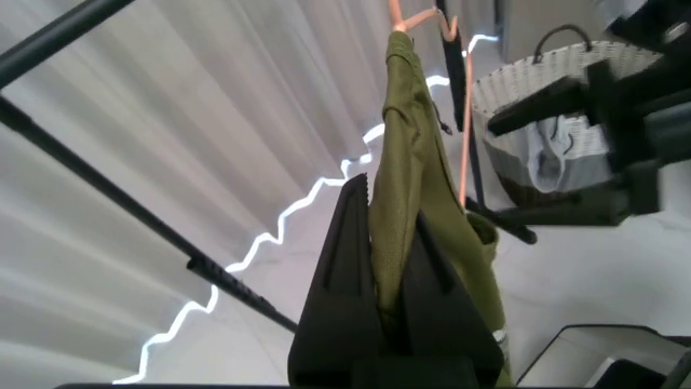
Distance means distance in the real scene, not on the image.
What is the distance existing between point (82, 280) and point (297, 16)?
1.192 metres

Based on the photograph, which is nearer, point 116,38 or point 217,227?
point 116,38

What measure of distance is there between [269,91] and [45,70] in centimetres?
65.2

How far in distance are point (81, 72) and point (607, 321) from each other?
5.282 feet

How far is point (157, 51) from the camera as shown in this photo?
3.408 ft

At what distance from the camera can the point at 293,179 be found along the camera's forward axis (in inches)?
63.13

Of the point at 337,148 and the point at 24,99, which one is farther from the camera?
the point at 337,148

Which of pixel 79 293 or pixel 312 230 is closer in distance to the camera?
pixel 79 293

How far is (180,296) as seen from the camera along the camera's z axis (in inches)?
58.55

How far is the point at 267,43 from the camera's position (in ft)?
4.036

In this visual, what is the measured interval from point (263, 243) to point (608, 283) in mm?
1303

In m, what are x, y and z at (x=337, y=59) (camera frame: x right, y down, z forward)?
(-0.025, -0.559, 1.449)

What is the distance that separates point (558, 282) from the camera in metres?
1.078

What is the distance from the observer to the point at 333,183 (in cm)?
170.8

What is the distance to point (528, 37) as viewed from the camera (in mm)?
1638

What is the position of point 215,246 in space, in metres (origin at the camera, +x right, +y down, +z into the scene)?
(-0.551, 0.222, 1.509)

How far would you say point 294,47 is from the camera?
4.263 ft

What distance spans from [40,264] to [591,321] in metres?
1.670

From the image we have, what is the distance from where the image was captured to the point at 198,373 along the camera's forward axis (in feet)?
4.466

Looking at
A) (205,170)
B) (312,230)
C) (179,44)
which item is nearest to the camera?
(179,44)

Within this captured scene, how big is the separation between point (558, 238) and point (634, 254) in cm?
20.0

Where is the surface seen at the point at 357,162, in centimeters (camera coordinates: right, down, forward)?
(7.1, -16.2, 174.7)

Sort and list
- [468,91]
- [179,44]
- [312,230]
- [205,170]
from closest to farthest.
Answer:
[468,91] → [179,44] → [205,170] → [312,230]
